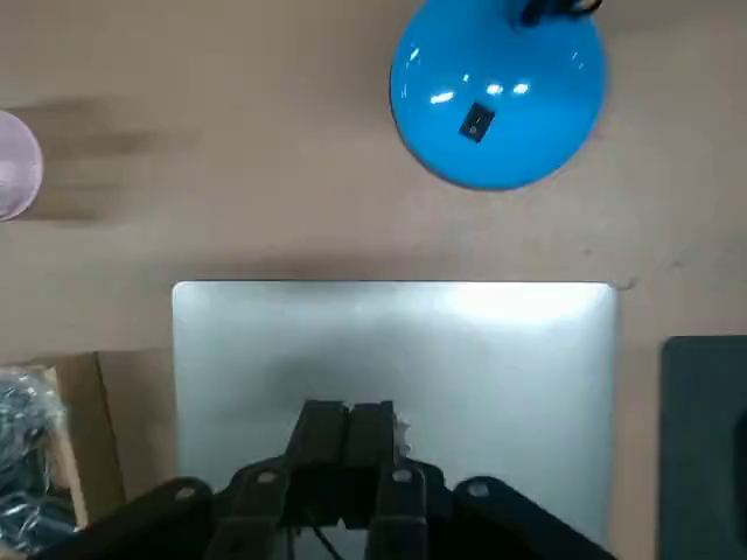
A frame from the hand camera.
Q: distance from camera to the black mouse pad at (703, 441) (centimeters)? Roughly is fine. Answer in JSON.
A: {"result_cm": 31}
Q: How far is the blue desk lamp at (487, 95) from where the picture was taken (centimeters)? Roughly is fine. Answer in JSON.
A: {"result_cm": 29}
